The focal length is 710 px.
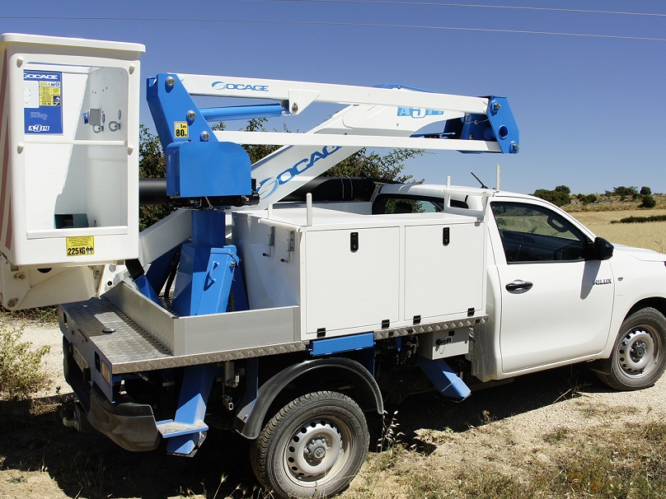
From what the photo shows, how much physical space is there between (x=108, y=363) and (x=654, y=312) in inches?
217

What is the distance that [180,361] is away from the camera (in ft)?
14.3

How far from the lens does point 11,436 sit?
6130 millimetres

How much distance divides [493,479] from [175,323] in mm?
2580

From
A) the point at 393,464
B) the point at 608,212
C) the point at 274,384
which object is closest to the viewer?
the point at 274,384

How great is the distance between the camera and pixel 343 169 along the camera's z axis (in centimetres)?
1277

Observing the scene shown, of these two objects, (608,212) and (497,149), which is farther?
(608,212)

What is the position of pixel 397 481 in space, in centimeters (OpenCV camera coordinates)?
(49, 176, 536)

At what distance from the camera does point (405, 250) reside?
520 centimetres

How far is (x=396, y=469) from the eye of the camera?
557 cm

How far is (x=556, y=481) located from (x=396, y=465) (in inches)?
48.8

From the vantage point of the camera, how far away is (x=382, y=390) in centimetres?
591

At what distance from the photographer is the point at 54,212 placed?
5.13 metres

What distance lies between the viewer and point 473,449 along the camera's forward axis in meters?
6.03

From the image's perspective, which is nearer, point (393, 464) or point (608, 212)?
point (393, 464)

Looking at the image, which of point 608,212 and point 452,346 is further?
point 608,212

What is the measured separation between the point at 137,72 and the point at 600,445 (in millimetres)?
4703

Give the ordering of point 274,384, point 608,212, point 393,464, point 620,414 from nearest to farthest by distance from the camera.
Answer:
1. point 274,384
2. point 393,464
3. point 620,414
4. point 608,212

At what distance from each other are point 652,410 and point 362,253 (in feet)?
12.4

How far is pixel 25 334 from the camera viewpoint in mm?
9875

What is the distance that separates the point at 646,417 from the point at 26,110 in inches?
230

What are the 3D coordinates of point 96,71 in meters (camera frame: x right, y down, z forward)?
(-1.71, -1.29, 5.13)

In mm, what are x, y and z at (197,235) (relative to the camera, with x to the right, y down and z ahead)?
(-1039, -111, 5445)
